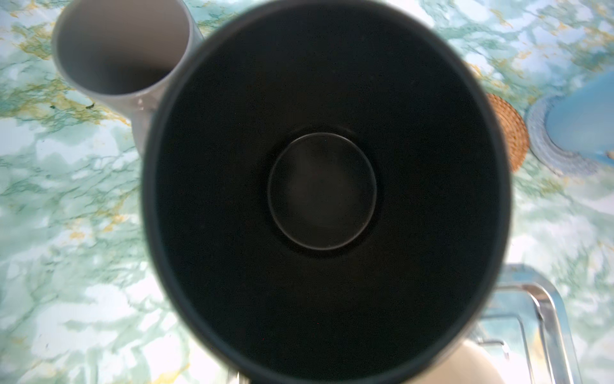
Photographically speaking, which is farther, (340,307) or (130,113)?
(130,113)

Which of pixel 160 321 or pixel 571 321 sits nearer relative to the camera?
pixel 160 321

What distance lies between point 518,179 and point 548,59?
7.23 inches

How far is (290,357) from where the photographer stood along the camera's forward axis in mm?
51

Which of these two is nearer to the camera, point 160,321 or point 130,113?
point 130,113

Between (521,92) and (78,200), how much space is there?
0.550 m

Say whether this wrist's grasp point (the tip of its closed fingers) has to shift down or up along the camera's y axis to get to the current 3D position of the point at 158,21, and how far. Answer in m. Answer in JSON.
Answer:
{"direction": "up", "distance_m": 0.157}

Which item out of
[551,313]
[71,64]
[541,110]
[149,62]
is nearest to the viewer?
[71,64]

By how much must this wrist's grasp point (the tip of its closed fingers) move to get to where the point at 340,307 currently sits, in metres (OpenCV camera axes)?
(0.008, -0.007, -0.016)

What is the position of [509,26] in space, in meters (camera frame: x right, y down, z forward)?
(0.276, -0.207, 0.312)

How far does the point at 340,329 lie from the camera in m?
0.066

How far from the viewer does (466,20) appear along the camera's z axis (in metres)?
0.308

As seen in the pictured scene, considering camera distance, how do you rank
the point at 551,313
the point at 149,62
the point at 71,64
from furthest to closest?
the point at 551,313 > the point at 149,62 > the point at 71,64

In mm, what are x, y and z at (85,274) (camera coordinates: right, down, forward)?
(-234, 89, 214)

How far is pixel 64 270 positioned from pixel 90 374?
0.311 ft

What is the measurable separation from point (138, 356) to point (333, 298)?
0.799ft

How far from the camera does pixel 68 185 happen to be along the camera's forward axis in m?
0.229

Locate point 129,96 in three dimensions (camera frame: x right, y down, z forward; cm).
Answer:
(-11.0, -4.4, 12.4)

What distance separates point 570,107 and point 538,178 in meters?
0.081

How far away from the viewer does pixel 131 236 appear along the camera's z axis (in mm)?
224

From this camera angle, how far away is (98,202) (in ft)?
0.747

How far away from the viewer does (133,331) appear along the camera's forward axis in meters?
0.208

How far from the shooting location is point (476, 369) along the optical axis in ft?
0.531

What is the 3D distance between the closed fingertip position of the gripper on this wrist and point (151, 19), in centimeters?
20.8

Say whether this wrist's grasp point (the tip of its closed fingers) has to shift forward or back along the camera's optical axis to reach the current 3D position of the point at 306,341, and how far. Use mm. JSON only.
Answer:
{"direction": "back", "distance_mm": 34}

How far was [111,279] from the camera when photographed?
215mm

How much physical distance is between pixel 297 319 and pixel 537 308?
0.314 metres
